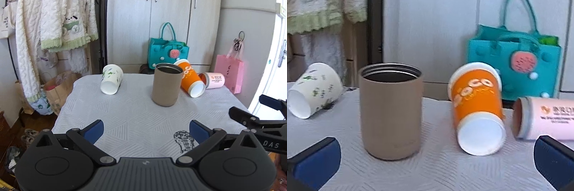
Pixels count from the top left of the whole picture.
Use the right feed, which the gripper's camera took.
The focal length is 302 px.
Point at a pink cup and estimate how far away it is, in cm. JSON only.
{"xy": [554, 118], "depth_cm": 39.3}
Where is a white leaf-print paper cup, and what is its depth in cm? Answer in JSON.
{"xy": [315, 90], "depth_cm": 43.8}
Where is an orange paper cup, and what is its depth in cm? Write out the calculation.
Position in the image: (478, 109)
Opposite edges: (452, 111), (502, 107)
Apparent size = sqrt((502 - 452)^2 + (111 - 107)^2) = 50 px
Real size: about 6.8 cm
Depth = focal length * real size / apparent size = 302 * 6.8 / 50 = 41.1 cm
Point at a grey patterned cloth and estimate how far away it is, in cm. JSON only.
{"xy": [433, 186], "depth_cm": 31.2}
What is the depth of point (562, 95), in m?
1.148
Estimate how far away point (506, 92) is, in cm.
96.8
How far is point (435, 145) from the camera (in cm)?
39.6
